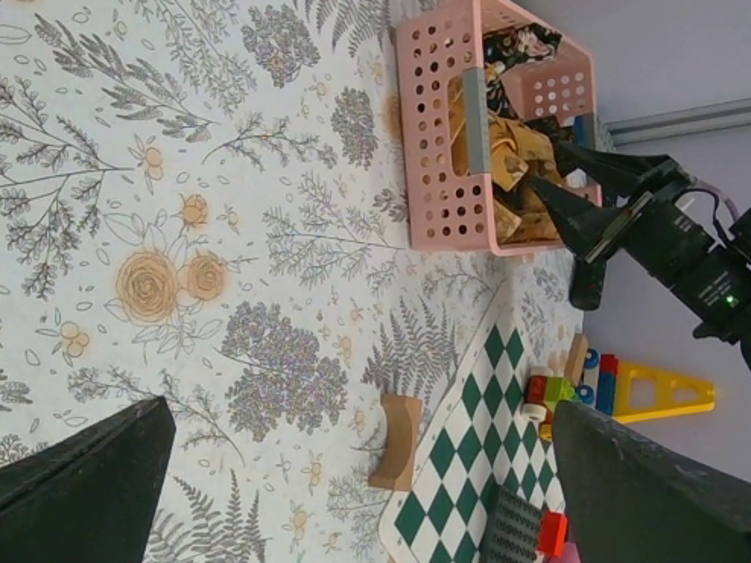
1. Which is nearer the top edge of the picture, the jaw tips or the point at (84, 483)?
the jaw tips
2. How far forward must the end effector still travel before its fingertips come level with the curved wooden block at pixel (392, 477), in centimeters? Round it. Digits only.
17
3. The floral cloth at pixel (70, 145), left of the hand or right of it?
left
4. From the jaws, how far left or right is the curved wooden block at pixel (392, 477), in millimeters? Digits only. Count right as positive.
+23
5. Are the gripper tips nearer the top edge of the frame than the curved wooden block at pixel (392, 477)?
yes
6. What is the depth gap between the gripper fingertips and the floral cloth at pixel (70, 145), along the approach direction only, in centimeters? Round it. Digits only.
20
